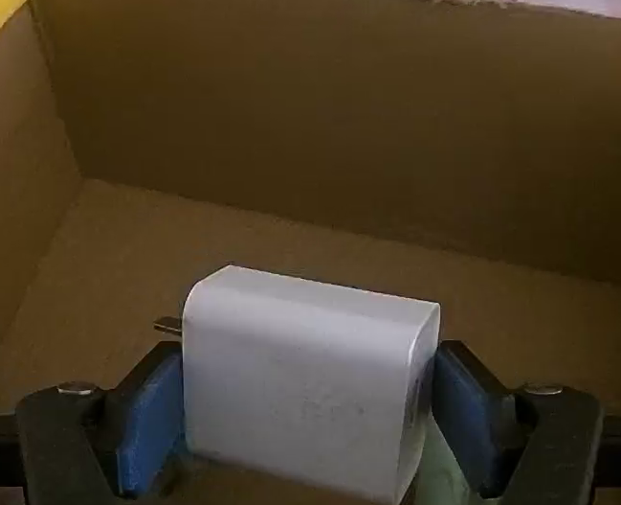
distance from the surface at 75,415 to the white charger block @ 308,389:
4 cm.
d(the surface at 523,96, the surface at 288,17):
7 cm.
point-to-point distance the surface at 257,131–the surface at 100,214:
8 cm.
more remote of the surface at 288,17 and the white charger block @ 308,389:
The surface at 288,17.
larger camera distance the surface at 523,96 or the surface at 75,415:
The surface at 523,96.
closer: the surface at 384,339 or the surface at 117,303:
The surface at 384,339.
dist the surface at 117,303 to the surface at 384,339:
17 cm.
